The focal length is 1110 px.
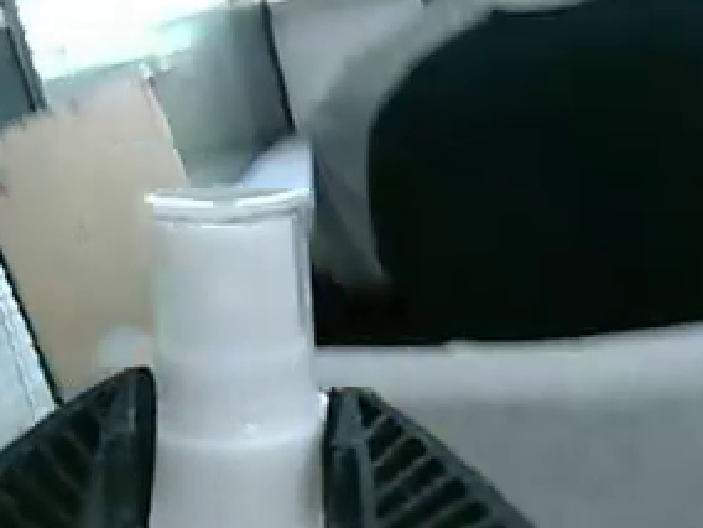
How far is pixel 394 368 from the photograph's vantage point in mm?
525

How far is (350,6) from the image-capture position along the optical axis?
8.493 ft

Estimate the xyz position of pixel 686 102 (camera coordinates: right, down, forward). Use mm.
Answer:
(243, -117, 832)

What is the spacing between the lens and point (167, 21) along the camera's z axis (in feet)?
6.147

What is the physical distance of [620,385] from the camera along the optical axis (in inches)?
19.43

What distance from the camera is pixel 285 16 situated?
258.3 centimetres

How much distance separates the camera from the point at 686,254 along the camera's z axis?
859mm

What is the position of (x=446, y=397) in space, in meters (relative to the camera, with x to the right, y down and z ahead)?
(0.043, 0.061, 0.511)

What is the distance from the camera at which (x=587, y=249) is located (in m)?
0.867

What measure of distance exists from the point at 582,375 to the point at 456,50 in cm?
42.8

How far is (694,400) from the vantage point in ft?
1.603

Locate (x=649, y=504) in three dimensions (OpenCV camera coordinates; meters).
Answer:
(0.132, 0.107, 0.507)

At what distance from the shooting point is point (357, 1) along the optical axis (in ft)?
8.477

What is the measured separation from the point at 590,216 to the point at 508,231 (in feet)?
0.203
